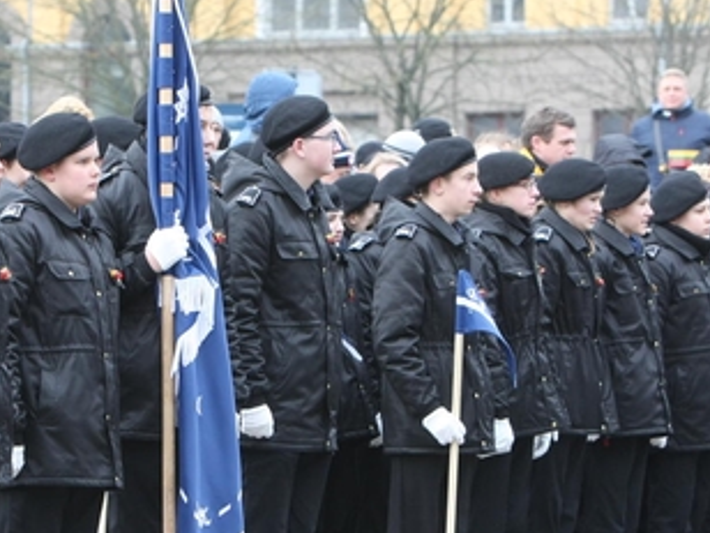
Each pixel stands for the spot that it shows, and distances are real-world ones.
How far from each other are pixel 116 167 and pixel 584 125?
4108 cm

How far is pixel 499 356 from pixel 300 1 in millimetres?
41536

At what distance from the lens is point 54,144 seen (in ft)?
30.4

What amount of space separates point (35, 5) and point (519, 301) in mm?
39429

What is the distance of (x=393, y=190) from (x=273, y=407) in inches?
71.2

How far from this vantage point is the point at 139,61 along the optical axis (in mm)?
47119

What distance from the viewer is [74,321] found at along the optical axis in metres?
9.22

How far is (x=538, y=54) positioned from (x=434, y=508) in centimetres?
4081

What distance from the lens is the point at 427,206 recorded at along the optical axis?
11.0 meters

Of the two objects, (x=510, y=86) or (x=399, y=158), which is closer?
(x=399, y=158)

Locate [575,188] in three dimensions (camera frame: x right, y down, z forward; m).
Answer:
(1.03, -0.37, 11.99)

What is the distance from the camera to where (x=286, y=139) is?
10336 mm

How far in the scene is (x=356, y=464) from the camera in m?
12.4

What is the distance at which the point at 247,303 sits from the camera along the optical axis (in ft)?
33.4

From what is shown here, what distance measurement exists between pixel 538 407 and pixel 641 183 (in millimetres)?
1621

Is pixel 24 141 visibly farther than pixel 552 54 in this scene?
No

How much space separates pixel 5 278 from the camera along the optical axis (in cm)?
897

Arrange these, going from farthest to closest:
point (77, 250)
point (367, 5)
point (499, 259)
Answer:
point (367, 5) → point (499, 259) → point (77, 250)

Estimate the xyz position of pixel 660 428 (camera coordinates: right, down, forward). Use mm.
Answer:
(1455, 770, 12230)

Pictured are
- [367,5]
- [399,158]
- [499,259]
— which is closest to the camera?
[499,259]

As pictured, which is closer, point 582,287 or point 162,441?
point 162,441

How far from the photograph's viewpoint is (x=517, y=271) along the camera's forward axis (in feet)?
37.5

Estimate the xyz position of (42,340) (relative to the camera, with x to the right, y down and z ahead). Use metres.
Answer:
(-1.13, 0.27, 9.20)
